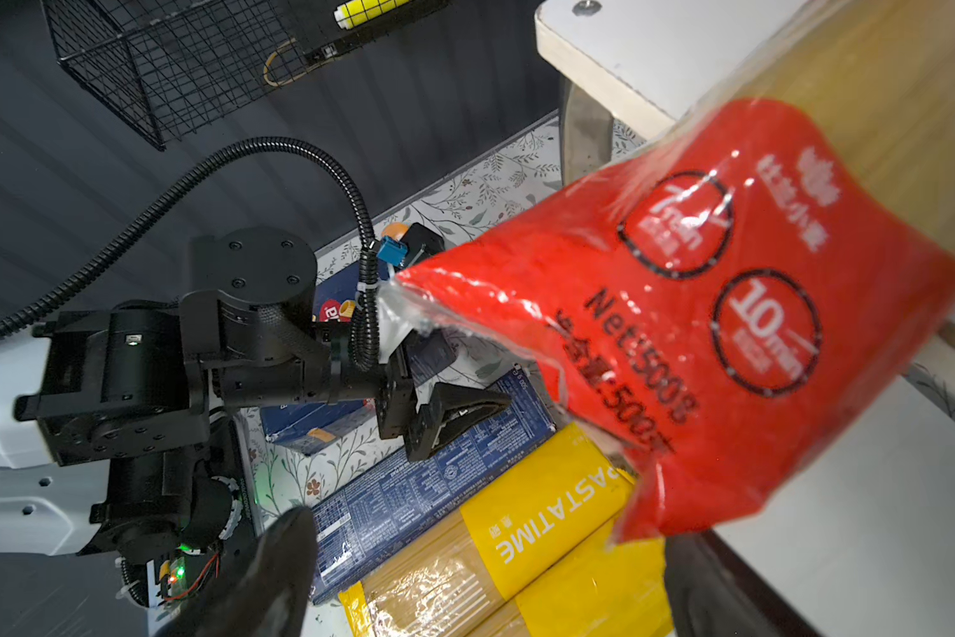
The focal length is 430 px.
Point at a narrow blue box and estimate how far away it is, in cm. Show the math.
Pixel: (382, 511)
Edges: (394, 452), (441, 518)
Size in the image = sqrt((441 - 394)^2 + (518 - 452)^2) = 81 px
Actual size: about 7.5 cm
Depth = focal length * actual size / size in the image = 430 * 7.5 / 81 = 39.8 cm
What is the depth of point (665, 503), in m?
0.069
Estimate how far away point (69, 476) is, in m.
0.315
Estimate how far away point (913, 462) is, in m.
0.313
